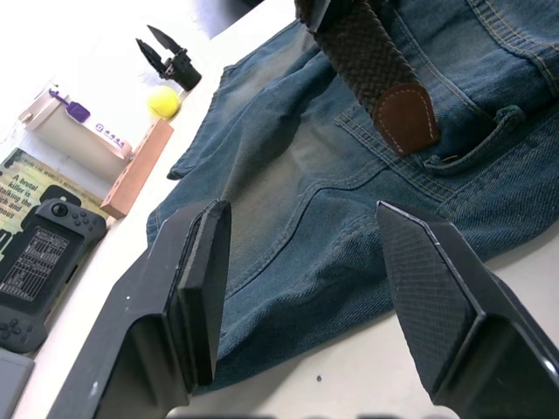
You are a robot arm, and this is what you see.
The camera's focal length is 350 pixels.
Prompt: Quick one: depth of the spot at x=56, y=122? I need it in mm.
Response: Approximately 572 mm.

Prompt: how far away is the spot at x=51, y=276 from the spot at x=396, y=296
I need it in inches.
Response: Roughly 22.6 in in a straight line.

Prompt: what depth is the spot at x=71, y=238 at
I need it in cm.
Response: Somewhere near 54.8 cm.

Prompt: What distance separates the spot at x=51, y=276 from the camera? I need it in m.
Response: Depth: 0.514 m.

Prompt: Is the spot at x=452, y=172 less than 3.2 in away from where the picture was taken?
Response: no

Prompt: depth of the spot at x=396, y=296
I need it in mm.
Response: I'd estimate 90 mm.

